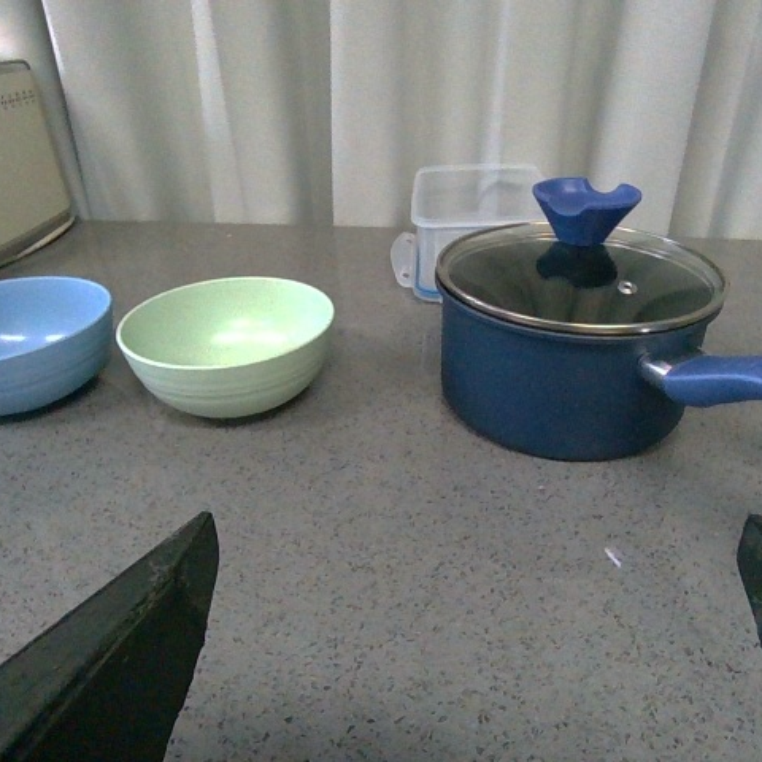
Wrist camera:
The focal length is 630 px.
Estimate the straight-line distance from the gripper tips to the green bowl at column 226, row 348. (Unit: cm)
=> 38.2 centimeters
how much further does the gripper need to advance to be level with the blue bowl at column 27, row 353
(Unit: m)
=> 0.246 meters
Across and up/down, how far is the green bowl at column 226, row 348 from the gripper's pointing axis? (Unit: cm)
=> 14.4 centimeters to the left, 13.1 centimeters down
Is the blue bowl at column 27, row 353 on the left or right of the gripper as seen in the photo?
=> left
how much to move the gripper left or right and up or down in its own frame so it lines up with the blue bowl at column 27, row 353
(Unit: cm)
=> 23.2 centimeters to the left, 9.3 centimeters down
